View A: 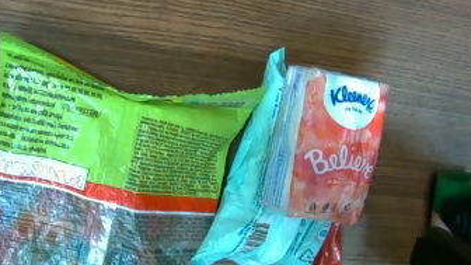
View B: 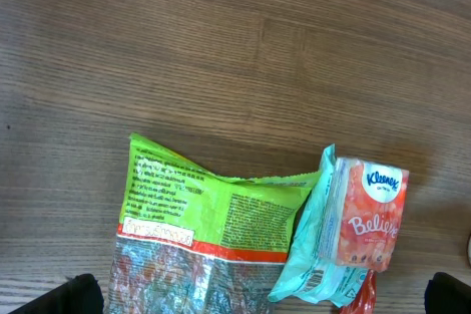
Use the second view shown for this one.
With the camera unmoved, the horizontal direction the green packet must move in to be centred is left.
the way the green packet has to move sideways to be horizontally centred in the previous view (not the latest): right.
